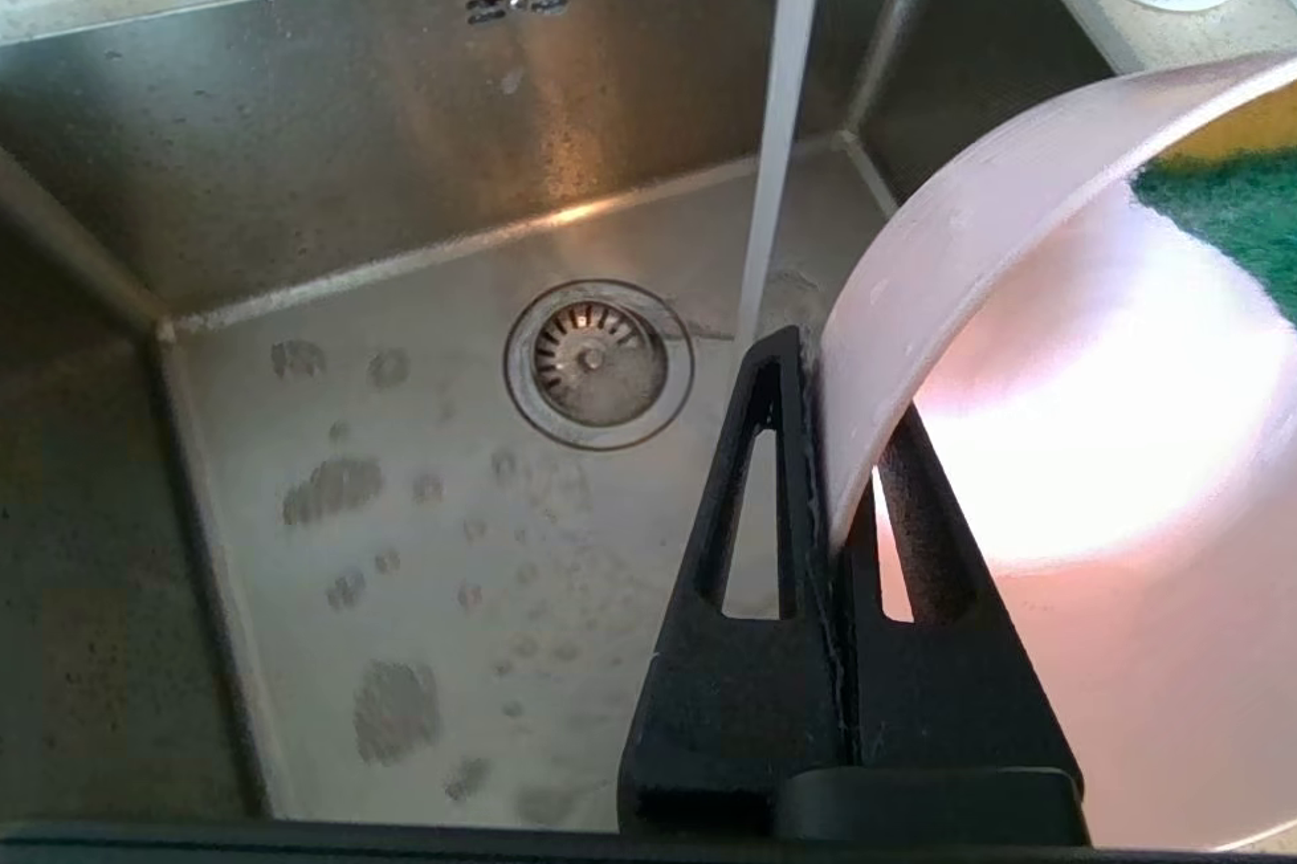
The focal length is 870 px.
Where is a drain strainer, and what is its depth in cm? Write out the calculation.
Pixel: (599, 349)
Opposite edges: (505, 365), (692, 365)
Apparent size = 692 - 505 = 187 px
Actual size ≈ 11.3 cm
Distance from the camera = focal length × actual size / apparent size = 870 × 11.3 / 187 = 52.6 cm
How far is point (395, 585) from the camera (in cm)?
47.1
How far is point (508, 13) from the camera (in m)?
0.405
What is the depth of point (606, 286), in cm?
54.7
